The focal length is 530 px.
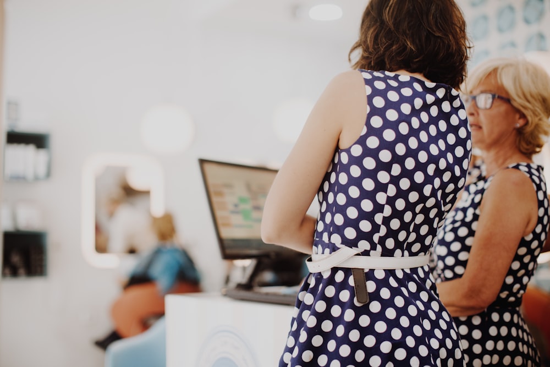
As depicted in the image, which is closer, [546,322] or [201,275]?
[546,322]

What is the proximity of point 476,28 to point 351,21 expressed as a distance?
155cm

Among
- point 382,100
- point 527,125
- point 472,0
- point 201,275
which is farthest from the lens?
point 201,275

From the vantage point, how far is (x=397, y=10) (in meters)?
1.03

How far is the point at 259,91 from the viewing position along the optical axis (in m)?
5.86

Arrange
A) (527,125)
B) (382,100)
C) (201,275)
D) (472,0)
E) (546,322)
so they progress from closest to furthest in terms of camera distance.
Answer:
(382,100) < (527,125) < (546,322) < (472,0) < (201,275)

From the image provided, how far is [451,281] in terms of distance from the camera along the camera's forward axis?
135 cm

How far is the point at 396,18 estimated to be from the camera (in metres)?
1.03

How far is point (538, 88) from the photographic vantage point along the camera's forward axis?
1.47m

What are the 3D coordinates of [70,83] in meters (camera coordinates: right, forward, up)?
(-1.84, 4.77, 0.90)

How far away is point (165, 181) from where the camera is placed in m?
5.23

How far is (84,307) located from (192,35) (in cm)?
285

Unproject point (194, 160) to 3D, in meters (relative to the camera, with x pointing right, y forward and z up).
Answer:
(-0.83, 5.43, 0.23)

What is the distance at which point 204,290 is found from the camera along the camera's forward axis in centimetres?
535

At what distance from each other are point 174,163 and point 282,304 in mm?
4017

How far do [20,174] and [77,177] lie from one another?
52cm

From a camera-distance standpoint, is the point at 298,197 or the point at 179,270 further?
the point at 179,270

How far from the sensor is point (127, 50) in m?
5.11

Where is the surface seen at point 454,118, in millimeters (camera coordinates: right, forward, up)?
(349, 1033, 127)

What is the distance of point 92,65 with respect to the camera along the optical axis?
489 centimetres

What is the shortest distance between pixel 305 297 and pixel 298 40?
5508 millimetres

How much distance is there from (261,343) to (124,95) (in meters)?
4.08

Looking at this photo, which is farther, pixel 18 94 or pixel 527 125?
pixel 18 94
